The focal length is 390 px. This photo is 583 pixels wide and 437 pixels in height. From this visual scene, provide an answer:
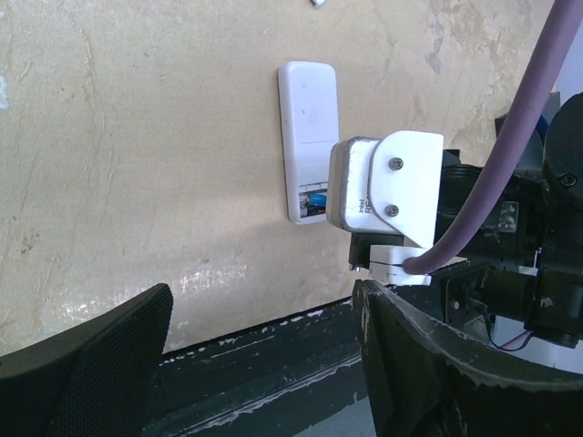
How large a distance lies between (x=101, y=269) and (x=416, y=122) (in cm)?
35.1

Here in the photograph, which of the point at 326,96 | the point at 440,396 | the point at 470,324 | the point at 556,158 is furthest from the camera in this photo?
the point at 470,324

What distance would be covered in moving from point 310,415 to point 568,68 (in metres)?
0.720

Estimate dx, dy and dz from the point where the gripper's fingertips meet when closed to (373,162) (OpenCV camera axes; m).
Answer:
(0.043, -0.049, 0.016)

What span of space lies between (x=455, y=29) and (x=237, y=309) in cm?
41.3

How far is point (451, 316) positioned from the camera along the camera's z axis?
507 mm

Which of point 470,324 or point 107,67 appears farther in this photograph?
point 470,324

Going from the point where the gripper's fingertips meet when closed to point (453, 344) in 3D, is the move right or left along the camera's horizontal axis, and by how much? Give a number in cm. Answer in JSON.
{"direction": "right", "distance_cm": 4.5}

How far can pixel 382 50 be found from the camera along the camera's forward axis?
393 millimetres

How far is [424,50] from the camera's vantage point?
17.15 inches

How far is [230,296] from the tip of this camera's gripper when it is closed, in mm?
174

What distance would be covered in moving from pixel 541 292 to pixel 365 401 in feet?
0.797

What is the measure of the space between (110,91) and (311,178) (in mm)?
163

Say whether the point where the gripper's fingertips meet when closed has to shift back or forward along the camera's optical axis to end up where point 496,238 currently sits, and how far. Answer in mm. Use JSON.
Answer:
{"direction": "forward", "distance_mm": 64}

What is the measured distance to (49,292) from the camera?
236 mm

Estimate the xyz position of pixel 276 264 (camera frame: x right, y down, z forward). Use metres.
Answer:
(-0.013, 0.040, 0.338)

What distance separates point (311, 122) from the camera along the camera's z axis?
1.061ft

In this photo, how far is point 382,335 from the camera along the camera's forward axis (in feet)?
0.394

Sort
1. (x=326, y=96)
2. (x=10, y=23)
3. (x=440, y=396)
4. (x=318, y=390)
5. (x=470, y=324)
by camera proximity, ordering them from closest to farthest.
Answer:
(x=440, y=396), (x=10, y=23), (x=326, y=96), (x=318, y=390), (x=470, y=324)

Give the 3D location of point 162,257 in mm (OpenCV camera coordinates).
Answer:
(-92, 27, 277)

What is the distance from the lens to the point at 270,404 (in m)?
0.340

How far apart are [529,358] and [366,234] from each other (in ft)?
2.243

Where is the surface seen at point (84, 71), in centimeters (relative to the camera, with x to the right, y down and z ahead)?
(-12.7, -9.0, 23.6)

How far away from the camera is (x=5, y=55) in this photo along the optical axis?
0.213 meters

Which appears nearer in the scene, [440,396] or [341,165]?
[440,396]

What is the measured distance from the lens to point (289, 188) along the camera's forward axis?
330mm
